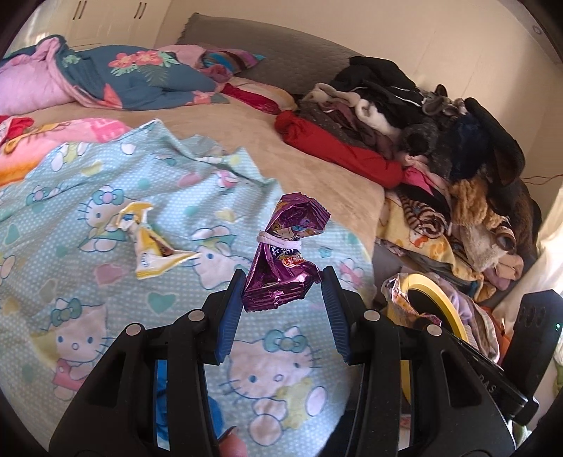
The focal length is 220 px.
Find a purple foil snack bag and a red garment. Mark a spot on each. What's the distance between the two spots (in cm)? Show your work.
Purple foil snack bag: at (280, 276), depth ≈ 11.9 cm
Red garment: at (299, 134), depth ≈ 70.1 cm
Gap across the image ≈ 34.5 cm
Depth gap = 70.1 - 11.9 = 58.2 cm
Total distance = √(gap across the image² + depth gap²) = √(34.5² + 58.2²) = 67.7 cm
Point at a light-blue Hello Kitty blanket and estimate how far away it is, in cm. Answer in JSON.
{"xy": [305, 387], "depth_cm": 16.7}
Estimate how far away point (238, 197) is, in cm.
34.7
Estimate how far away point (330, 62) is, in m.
1.104
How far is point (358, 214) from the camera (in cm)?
50.5
